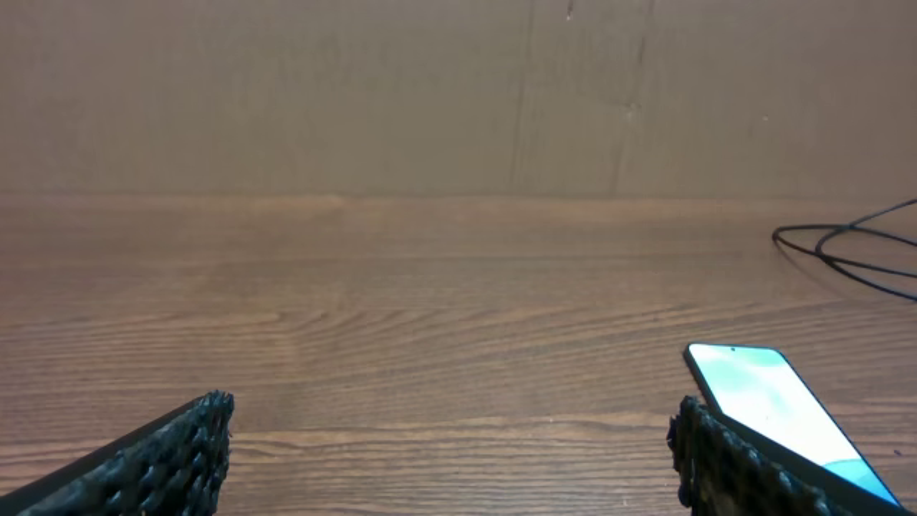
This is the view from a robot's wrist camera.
Operator: Please find the distance between the phone at 752,386 and the gripper's fingertips.
[a] 32.2 centimeters [b] 15.5 centimeters
Robot: [a]
